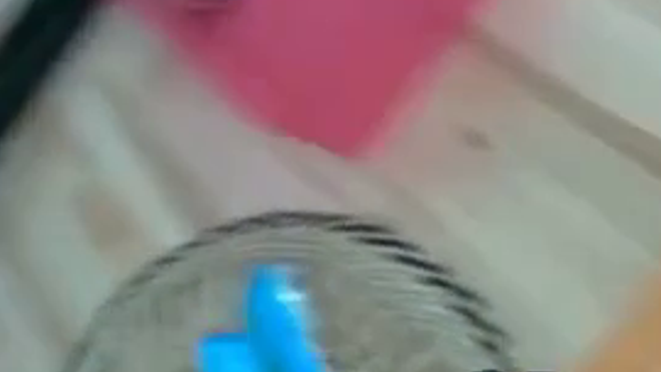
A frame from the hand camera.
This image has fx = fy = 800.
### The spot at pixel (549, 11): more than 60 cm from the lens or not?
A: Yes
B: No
B

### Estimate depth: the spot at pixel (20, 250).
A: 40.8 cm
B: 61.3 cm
B

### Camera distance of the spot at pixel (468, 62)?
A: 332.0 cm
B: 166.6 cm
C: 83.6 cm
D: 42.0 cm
D

